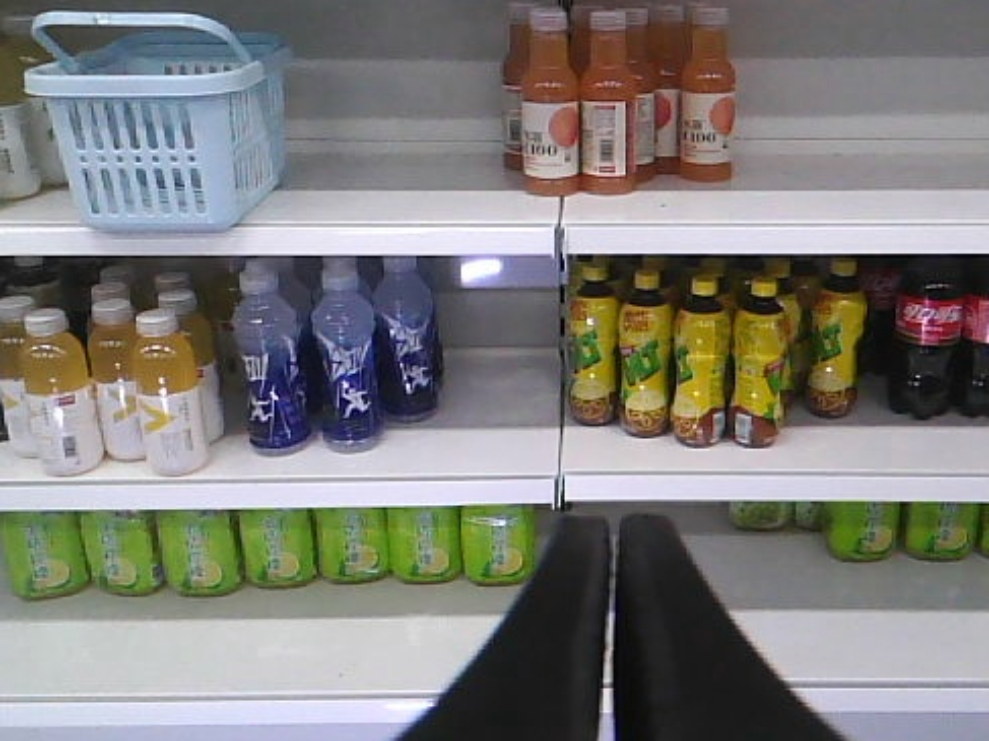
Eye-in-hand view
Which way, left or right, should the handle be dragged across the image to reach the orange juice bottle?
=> right
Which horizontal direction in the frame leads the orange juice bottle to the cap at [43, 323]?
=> left
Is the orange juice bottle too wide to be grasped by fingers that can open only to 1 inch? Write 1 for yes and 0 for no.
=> 1
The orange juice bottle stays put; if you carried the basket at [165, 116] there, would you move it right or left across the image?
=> right
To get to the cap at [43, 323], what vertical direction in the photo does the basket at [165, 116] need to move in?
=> down
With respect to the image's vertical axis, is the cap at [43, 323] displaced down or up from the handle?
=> down
